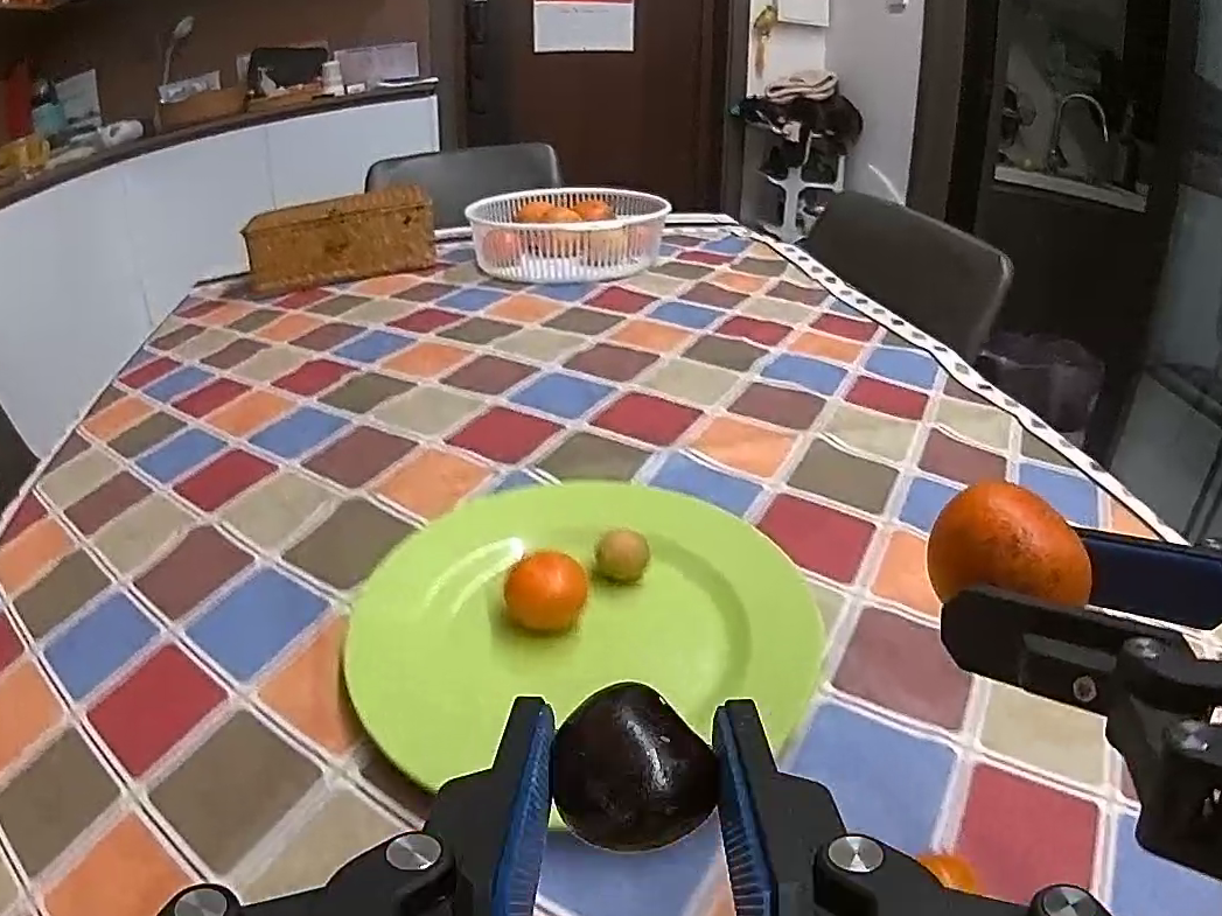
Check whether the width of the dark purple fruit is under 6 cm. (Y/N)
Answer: Y
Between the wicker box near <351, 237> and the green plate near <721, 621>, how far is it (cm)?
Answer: approx. 74.3 cm
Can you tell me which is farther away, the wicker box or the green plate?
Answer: the wicker box
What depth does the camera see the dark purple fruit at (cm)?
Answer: approx. 10.5 cm
